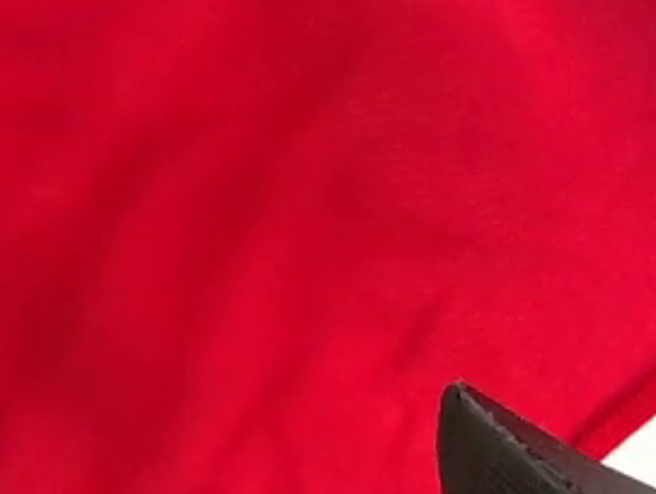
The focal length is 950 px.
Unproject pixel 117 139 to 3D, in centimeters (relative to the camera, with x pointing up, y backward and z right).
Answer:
(3.0, -26.5, -6.0)

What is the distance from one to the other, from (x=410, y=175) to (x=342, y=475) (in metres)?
0.09

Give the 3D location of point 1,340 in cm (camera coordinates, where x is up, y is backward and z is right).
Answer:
(-2.6, -25.6, -9.1)

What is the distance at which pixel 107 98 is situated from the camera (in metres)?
0.27

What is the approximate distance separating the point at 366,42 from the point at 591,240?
8.9 centimetres

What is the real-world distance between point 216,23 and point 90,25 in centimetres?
3.6

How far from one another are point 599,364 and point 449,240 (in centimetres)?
5.9

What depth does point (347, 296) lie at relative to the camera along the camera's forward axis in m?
0.28

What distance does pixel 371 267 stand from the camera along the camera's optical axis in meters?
0.28

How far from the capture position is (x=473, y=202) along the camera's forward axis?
0.29 m

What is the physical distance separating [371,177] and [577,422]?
3.75 inches

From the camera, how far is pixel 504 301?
11.36 inches

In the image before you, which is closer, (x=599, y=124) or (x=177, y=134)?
(x=177, y=134)

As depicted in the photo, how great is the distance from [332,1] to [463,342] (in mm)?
106

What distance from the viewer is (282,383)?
0.896 ft

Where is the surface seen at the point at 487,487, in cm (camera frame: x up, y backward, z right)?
(-3.2, -12.9, 2.1)

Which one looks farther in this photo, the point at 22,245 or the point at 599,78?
the point at 599,78

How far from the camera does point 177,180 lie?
26.8 centimetres

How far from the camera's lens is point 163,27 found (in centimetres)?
26.9

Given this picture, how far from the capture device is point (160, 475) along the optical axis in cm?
26.4

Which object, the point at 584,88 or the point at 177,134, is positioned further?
the point at 584,88
